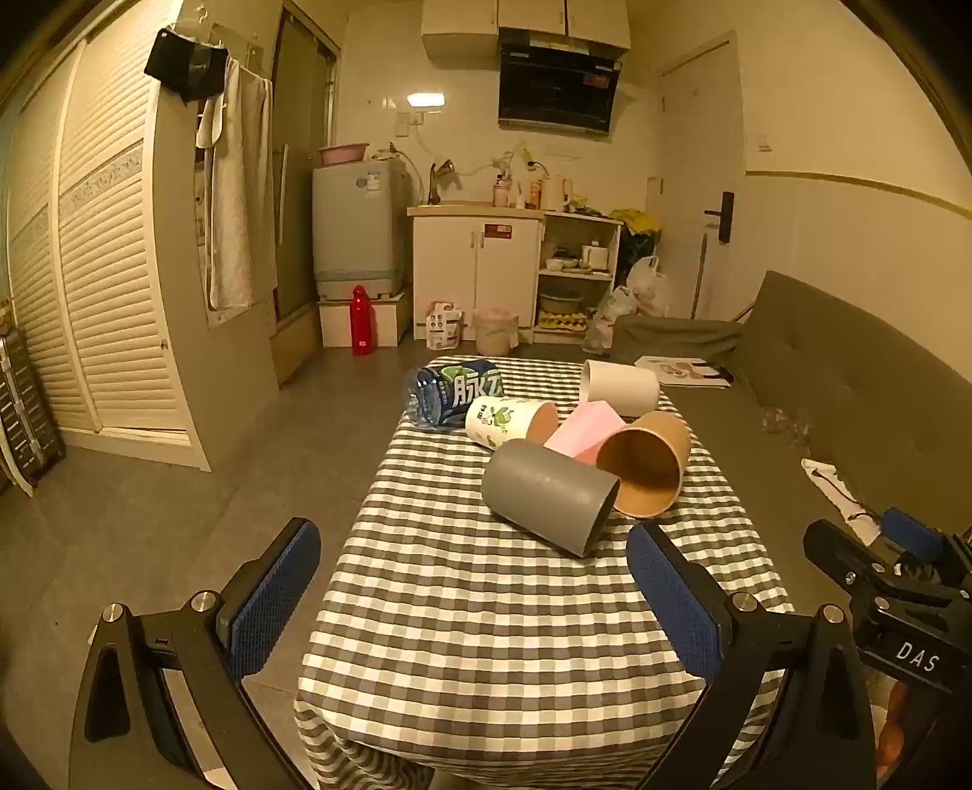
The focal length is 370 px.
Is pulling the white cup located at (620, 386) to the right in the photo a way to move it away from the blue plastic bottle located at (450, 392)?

yes

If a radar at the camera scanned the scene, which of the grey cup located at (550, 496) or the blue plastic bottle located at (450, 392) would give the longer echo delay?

the blue plastic bottle

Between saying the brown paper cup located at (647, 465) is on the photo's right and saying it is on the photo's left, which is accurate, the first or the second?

the first

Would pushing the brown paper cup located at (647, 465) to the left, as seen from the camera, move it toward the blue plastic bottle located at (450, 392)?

yes

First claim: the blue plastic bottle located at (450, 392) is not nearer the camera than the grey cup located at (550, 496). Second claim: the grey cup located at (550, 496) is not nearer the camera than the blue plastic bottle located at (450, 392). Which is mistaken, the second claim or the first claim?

the second claim

